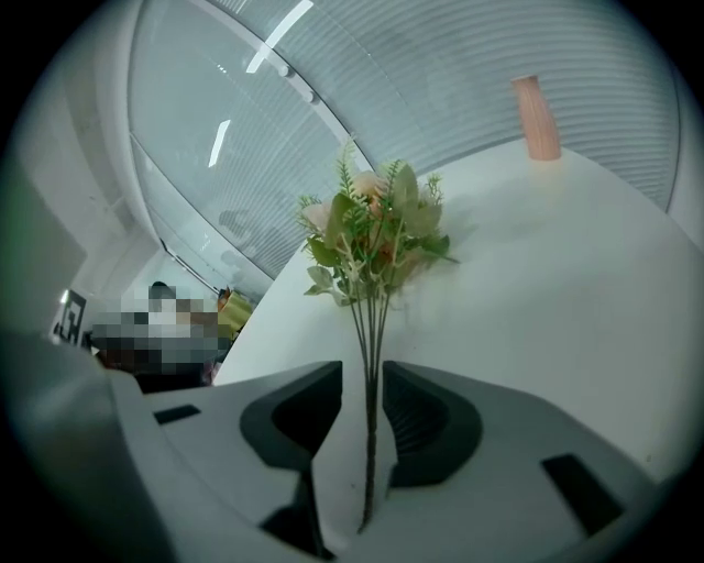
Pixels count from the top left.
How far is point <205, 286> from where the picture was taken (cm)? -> approximately 208.3 cm
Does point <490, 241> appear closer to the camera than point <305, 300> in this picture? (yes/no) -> yes
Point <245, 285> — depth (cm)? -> approximately 159.7 cm
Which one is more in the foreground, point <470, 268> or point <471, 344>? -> point <471, 344>
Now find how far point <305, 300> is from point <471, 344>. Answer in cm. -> approximately 27.9 cm
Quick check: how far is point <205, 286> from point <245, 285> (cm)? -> approximately 126.5 cm
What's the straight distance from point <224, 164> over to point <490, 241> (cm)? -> approximately 93.9 cm
